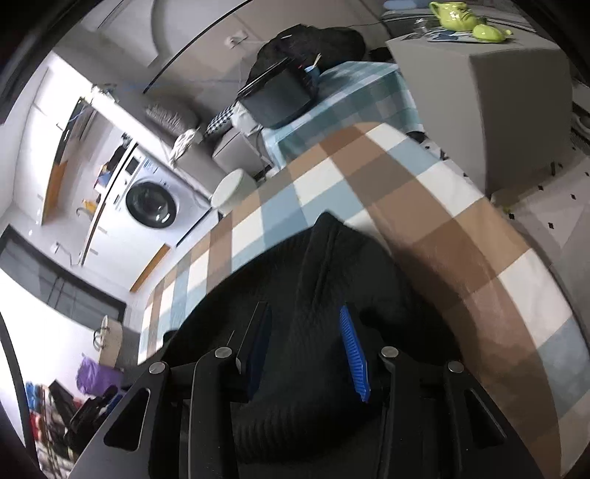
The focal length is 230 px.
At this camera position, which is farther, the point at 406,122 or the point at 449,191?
the point at 406,122

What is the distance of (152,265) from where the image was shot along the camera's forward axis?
7.566 ft

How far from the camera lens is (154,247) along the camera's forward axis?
6.983ft

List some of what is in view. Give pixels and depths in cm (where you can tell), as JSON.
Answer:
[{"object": "checked cloth", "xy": [460, 240], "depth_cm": 15.4}, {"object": "grey cabinet", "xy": [516, 92]}]

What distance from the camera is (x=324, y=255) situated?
0.653 ft

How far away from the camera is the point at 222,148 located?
1.41m

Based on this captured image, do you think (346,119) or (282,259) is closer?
(282,259)

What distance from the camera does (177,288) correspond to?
17.81 inches

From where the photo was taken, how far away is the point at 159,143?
4.718ft

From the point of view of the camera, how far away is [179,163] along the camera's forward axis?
1358mm

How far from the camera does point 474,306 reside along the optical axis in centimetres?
12.3

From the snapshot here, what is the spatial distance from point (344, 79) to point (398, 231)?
3.161 ft

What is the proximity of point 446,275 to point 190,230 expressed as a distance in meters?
2.24

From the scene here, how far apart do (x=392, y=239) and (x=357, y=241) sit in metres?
0.04

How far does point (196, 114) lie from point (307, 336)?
8.208ft

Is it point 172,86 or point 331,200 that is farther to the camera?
point 172,86

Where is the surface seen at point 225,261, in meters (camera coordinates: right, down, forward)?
(-0.131, 0.011, 0.370)

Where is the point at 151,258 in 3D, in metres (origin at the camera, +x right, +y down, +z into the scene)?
(-1.772, 0.035, 2.220)
